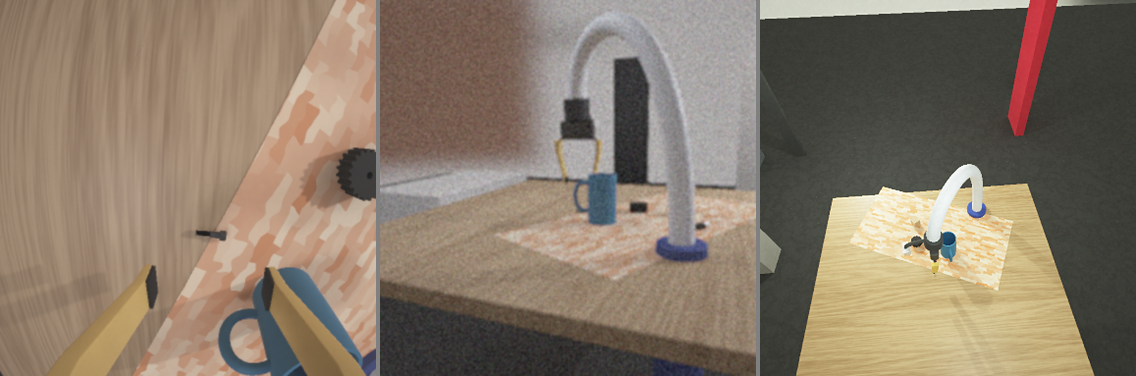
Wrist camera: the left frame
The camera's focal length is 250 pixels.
1. Give me the fingertip distance to the bolt. Round it.
0.07 meters.
2. Tell me if the gear is further right than the fingers. Reply YES or NO.
YES.
3. Give the vertical distance between the gripper's pointing direction and the gear in the hand-mounted camera view. Round it.
Up by 0.06 meters.
